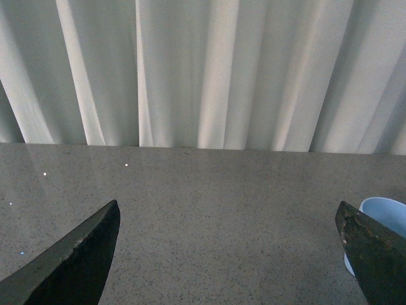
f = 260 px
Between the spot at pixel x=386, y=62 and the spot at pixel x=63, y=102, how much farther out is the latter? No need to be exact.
~10 cm
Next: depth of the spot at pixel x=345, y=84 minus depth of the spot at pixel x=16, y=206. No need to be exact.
~11 cm
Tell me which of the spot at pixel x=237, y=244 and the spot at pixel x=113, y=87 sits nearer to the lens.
the spot at pixel x=237, y=244
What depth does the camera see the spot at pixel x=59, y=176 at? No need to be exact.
~54 cm
